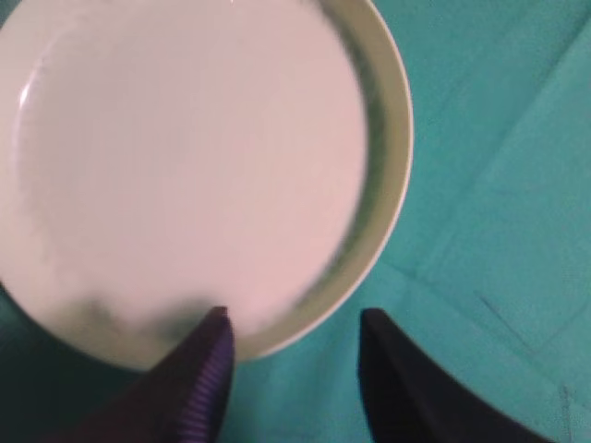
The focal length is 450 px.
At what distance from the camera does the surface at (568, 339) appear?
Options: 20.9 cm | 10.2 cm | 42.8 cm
20.9 cm
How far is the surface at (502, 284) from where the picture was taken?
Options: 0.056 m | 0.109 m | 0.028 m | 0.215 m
0.215 m
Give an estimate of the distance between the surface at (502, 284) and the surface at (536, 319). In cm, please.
2.1 cm
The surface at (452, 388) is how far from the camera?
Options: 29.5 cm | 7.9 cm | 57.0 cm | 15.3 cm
7.9 cm
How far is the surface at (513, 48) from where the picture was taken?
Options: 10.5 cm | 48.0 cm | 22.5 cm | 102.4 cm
22.5 cm
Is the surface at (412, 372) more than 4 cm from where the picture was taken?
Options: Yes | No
Yes
